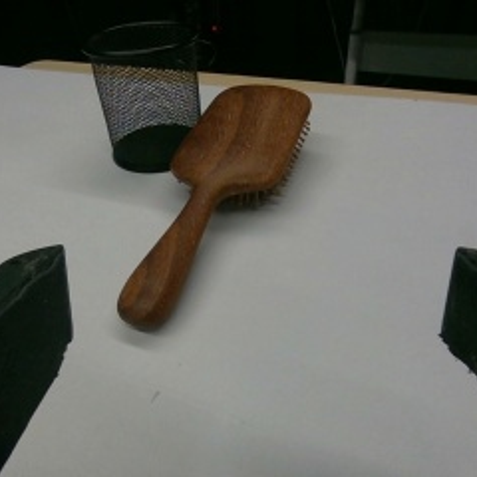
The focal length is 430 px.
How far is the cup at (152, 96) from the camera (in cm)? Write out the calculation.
Physical size: about 7.6 cm
Endpoints: (100, 101), (197, 92)
Apparent size = sqrt((197 - 100)^2 + (101 - 92)^2) = 97 px
Distance from the camera = focal length * physical size / apparent size = 430 * 7.6 / 97 = 33.7 cm
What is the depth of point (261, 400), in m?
0.194
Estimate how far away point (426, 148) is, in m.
0.366
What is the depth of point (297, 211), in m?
0.306
